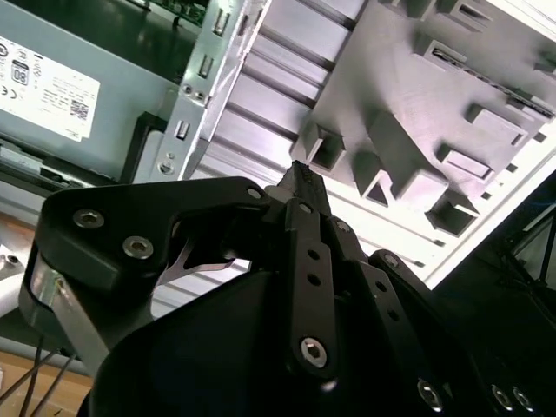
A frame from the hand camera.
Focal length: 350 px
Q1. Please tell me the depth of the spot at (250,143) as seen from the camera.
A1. 373 mm

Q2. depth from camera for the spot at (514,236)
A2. 1275 mm

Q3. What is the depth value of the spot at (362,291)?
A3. 94 mm

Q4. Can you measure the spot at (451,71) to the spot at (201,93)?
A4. 256 mm

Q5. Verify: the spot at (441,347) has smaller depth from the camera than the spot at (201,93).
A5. yes

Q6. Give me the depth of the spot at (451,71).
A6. 320 mm

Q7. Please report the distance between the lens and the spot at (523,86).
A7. 325 mm

